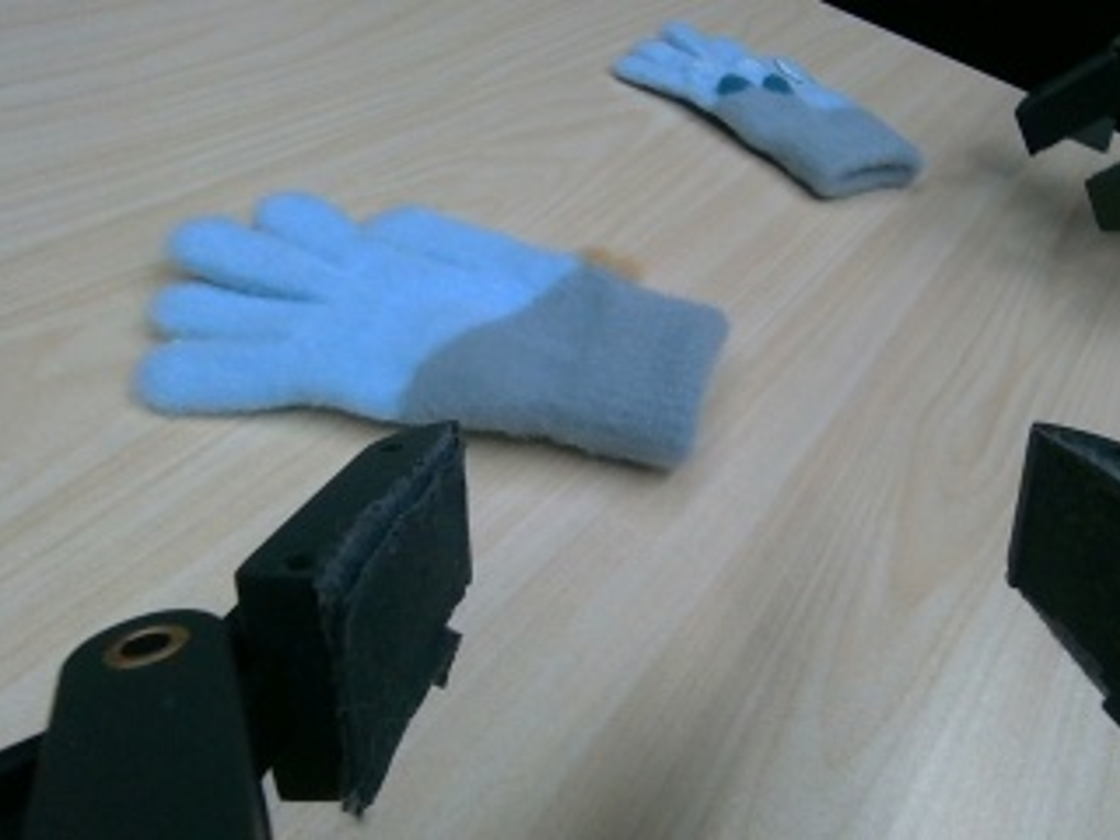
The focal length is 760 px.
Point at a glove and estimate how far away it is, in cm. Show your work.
Position in the image: (404, 320)
Edges: (157, 294), (714, 357)
Span in the image = √((714 - 157)² + (357 - 294)²) = 561 px
Actual span ≈ 13.4 cm
Depth = focal length · actual span / span in the image = 760 · 13.4 / 561 = 18.2 cm
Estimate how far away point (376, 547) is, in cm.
7.0
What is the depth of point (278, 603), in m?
0.061
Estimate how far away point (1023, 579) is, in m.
0.097
